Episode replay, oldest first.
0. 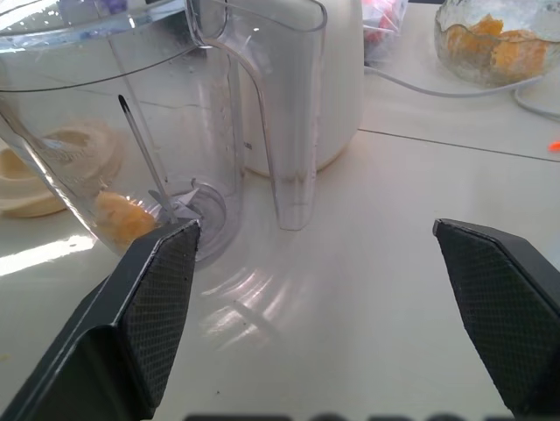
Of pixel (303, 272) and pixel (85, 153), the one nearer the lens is pixel (85, 153).
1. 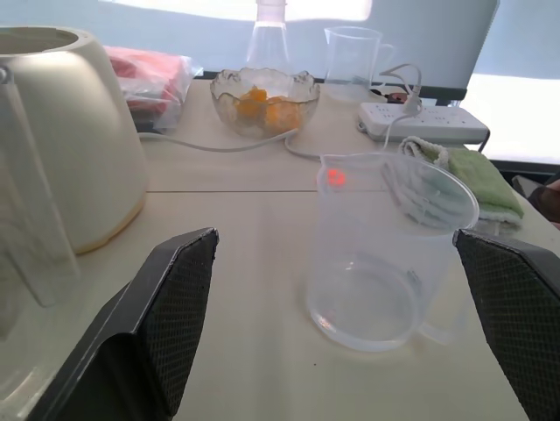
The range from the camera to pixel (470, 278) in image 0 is eight centimetres.
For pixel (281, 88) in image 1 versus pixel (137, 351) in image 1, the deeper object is pixel (281, 88) in image 1.
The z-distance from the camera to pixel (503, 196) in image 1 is thirty-six centimetres.
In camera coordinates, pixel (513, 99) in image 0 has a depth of thirty-eight centimetres.
